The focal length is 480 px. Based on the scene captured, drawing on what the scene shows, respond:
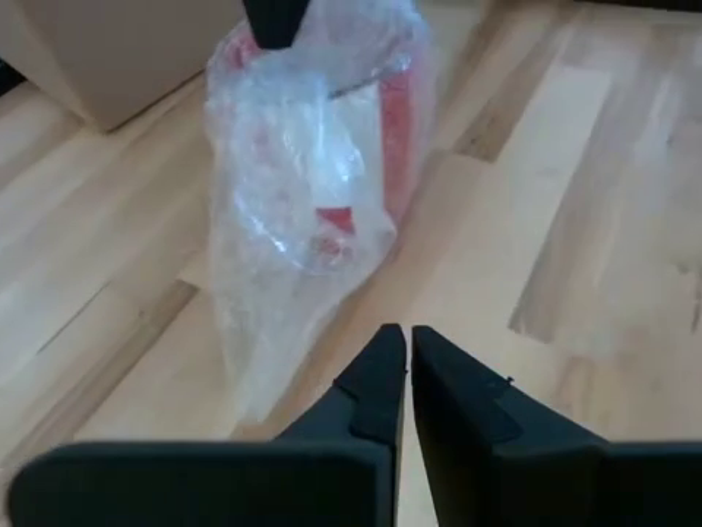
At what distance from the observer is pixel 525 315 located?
0.747 feet

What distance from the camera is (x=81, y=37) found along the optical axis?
32.5 centimetres

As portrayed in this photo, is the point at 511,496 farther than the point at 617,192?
No

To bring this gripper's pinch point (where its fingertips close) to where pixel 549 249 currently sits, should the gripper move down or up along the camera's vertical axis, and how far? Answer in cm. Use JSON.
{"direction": "up", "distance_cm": 2.7}

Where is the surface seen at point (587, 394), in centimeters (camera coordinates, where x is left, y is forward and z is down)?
(-10.2, 20.0, 5.7)

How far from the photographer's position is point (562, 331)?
0.220 m

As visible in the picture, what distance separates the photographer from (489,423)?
0.204ft

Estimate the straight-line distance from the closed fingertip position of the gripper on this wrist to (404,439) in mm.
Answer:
108

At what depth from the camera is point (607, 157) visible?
0.283 metres

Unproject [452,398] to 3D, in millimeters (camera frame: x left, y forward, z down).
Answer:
(-15, 71, 20)

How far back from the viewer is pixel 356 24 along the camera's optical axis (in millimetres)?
195

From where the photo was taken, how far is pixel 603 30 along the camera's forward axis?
1.207 ft

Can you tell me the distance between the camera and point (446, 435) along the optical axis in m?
0.074

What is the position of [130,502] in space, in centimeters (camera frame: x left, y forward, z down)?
(1.6, 3.5, 1.8)

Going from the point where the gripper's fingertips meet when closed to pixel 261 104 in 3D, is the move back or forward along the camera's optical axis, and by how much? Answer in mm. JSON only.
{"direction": "forward", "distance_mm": 68}

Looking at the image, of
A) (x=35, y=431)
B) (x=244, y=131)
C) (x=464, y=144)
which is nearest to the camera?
(x=244, y=131)

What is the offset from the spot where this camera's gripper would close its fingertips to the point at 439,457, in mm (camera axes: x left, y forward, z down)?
(-1, -31, 12)

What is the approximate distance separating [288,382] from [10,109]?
392 mm

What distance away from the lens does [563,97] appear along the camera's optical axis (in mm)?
323

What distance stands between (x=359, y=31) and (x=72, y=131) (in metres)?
0.304

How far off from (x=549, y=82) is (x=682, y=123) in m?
0.091

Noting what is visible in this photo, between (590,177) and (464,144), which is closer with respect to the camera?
(590,177)

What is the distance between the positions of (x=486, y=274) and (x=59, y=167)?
1.060ft

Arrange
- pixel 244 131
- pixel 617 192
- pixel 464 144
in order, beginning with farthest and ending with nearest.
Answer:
pixel 464 144 → pixel 617 192 → pixel 244 131

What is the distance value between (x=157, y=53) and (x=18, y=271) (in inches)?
7.60

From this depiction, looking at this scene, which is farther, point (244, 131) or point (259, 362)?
point (259, 362)

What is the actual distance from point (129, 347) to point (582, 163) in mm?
280
